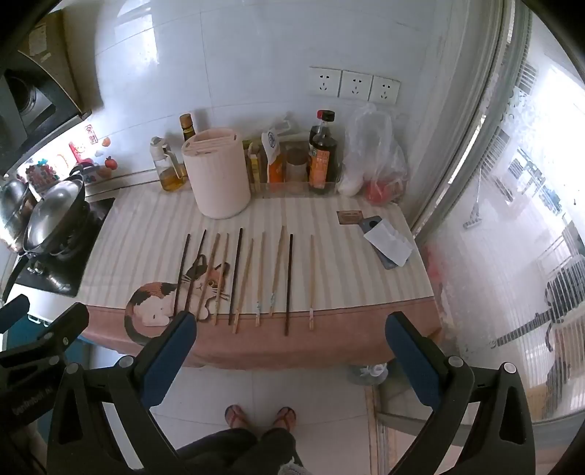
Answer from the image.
does point 359,291 exceed 32 cm in distance from the camera Answer: yep
Tell me the distance between the camera and point 109,170. Answer: I'd estimate 63.0 cm.
Point 392,228 — depth? Answer: The camera is 57.5 cm from point 392,228.
For this image, determine the depth of point 325,262. Answer: Approximately 52.7 cm.
How far into the scene is point 226,183, counting from the camera? Answer: 51.1 cm or so.
More than 40 cm between the camera and point 418,267? Answer: yep
